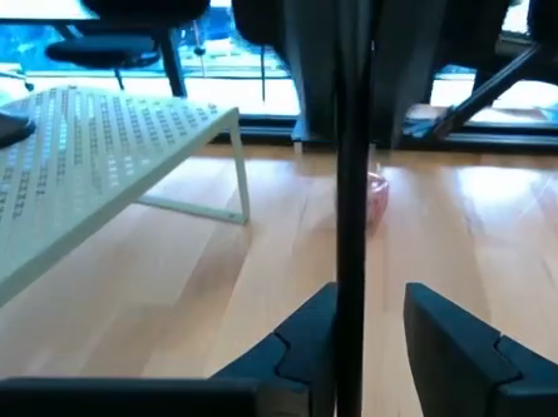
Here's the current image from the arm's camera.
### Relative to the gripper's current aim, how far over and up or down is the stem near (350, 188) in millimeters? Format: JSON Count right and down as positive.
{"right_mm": -7, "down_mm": -36}

